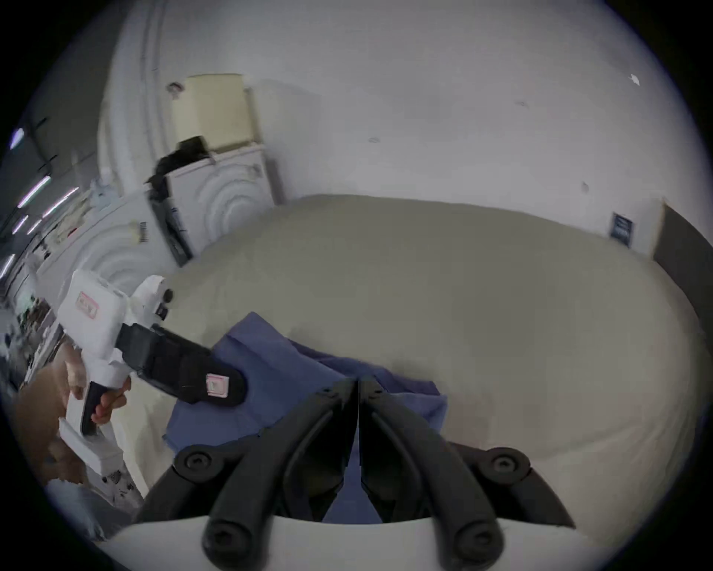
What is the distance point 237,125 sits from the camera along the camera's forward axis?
79.1 centimetres

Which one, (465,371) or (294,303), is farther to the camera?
(294,303)

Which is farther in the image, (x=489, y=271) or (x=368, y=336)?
(x=489, y=271)

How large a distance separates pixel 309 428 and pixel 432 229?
0.547 meters

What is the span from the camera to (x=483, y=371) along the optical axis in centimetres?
20.2

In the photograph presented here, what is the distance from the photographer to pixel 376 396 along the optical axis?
0.084 metres

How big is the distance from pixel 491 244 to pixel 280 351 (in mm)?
497

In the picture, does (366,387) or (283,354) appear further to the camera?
(283,354)

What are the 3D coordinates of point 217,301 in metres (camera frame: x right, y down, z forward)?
(-0.288, 0.032, 0.373)

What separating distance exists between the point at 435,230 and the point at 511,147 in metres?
0.574

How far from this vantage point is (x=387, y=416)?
0.229ft

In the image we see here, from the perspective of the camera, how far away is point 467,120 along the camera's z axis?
1.931 feet

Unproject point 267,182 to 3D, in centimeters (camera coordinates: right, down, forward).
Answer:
(-49.1, -56.7, 100.0)

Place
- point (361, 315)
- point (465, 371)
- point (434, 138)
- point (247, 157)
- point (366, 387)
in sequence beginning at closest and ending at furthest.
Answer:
point (366, 387), point (465, 371), point (361, 315), point (434, 138), point (247, 157)

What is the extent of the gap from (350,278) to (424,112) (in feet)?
2.603

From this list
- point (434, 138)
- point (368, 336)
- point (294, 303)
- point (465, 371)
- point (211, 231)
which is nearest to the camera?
point (465, 371)

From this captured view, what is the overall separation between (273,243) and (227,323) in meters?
0.311

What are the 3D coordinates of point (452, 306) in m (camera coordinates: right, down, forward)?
(0.143, 0.030, 0.293)

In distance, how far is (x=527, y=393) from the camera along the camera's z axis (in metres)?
0.166

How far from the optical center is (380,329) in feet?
0.908

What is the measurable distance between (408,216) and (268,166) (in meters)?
0.999

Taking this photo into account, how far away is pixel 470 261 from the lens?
38.3cm

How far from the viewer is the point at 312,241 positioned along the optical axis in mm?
539
